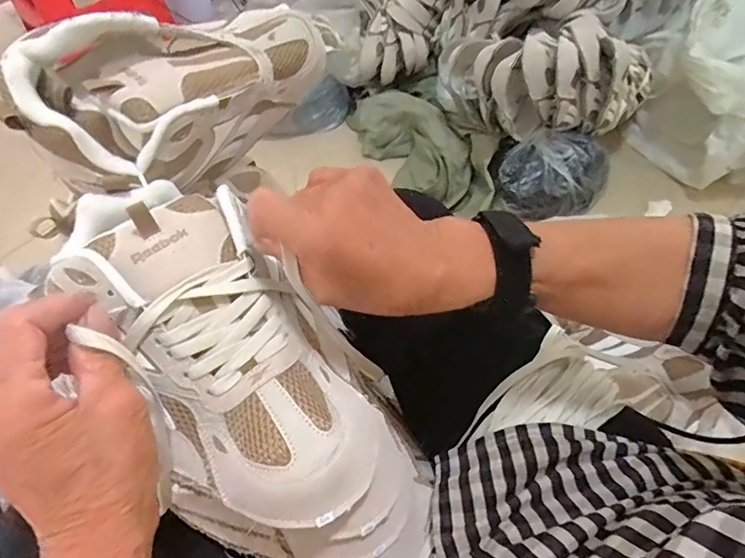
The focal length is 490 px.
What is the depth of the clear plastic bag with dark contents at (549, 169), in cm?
104.2
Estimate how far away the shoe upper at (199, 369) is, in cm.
29.3
